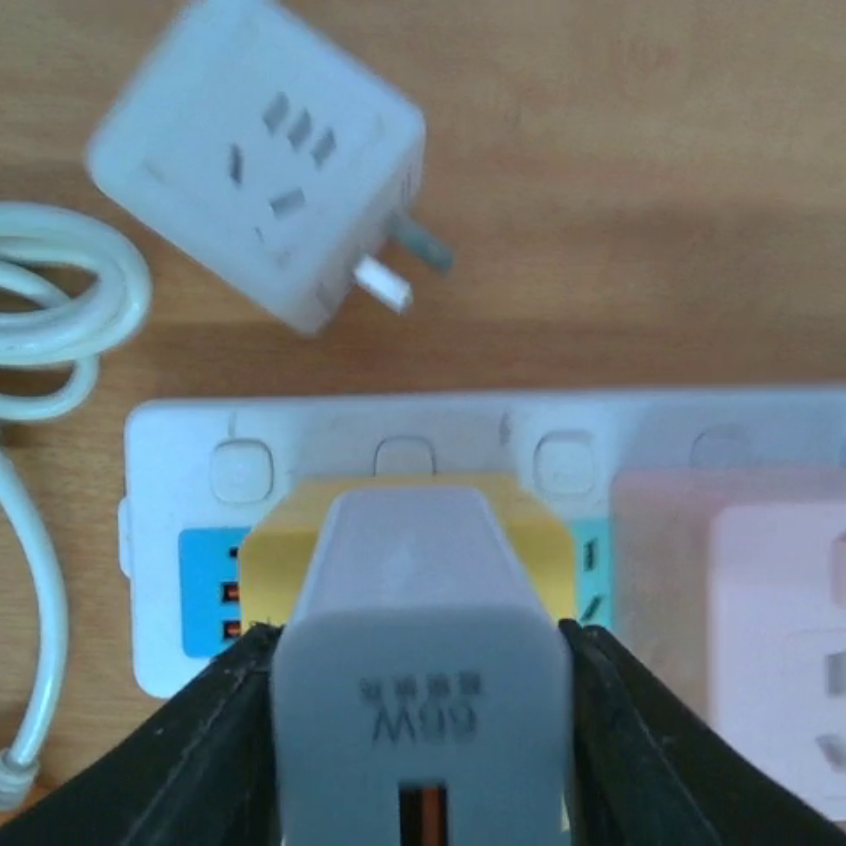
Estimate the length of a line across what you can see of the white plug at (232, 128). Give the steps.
Real size ≈ 6.7 cm
Edge pixels: (143, 64), (386, 239)
Size in the image = √((386 - 143)² + (239 - 64)²) = 299 px
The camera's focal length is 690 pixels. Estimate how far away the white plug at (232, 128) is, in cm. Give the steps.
Depth = focal length · real size / size in the image = 690 · 6.7 / 299 = 15.5 cm
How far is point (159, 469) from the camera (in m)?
0.177
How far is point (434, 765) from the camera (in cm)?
7.5
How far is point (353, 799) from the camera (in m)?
0.075
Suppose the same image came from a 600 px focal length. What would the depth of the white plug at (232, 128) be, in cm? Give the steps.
Depth = focal length · real size / size in the image = 600 · 6.7 / 299 = 13.4 cm
